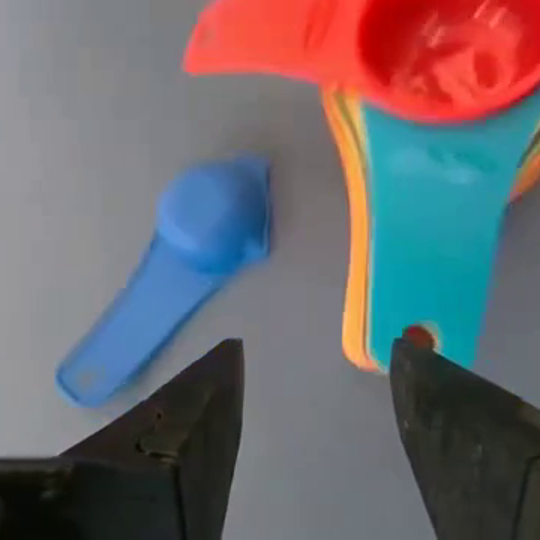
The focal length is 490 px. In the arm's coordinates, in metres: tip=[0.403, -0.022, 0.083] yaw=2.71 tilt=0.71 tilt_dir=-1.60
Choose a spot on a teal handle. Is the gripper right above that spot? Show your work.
Teal handle: at (428, 306)
Going straight down, the gripper lands at: (374, 385)
Offset right in the image ≈ 0.023 m
Offset up in the image ≈ 0.018 m
Image right, in the arm's axes = (cos(yaw), sin(yaw)) = (cos(2.71), sin(2.71)) = (-0.908, 0.418)
Image up, in the arm's axes = (-sin(yaw), cos(yaw)) = (-0.418, -0.908)
Move = offset right * image right + offset up * image up = 0.023 * (-0.908, 0.418) + 0.018 * (-0.418, -0.908) = (-0.028, -0.007) m
Goal = tip + move = (0.403, -0.022) + (-0.028, -0.007) = (0.375, -0.029) m
Length of the move = sqrt((-0.028)^2 + (-0.007)^2) = 0.029 m
Lined up (within 0.02 m)? 0.029 >= 0.02, so no
